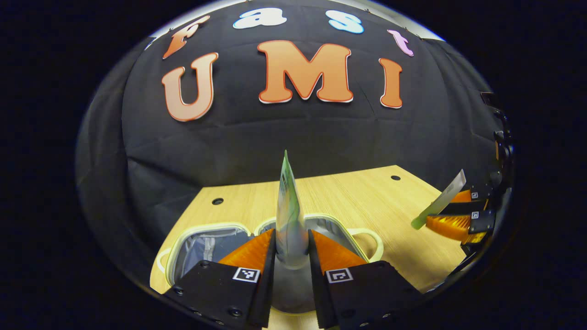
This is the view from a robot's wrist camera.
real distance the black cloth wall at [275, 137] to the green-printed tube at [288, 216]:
20.0 in
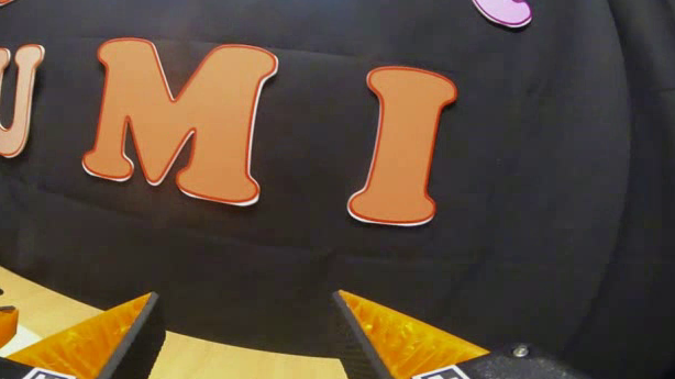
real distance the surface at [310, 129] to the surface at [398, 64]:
7.9 in
